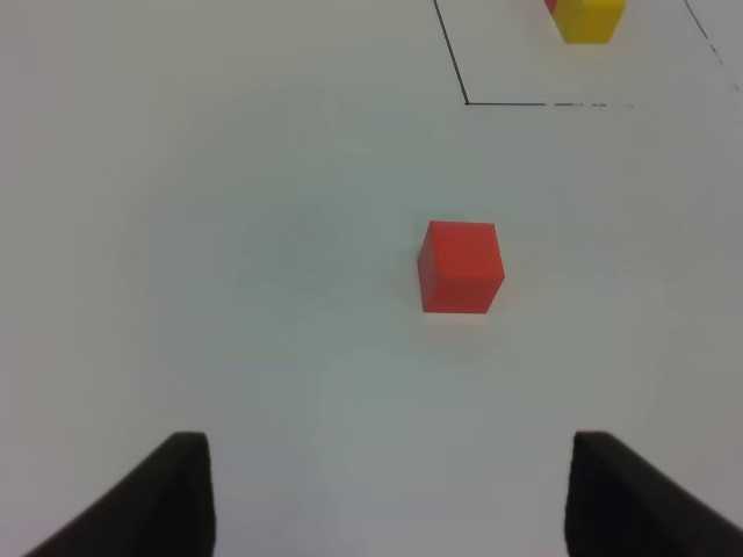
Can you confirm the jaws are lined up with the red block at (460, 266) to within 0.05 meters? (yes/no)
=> no
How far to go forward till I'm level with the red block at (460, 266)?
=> About 25 centimeters, forward only.
